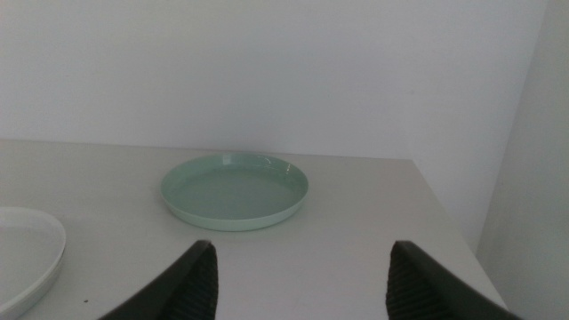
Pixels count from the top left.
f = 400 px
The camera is twenty-five centimetres above the table.
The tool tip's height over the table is seventeen centimetres.
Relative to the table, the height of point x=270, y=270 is zero centimetres.
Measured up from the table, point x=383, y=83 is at thirteen centimetres.
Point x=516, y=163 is two centimetres above the table.
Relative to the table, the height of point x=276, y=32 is nineteen centimetres.
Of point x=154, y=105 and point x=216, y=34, point x=216, y=34 is higher.
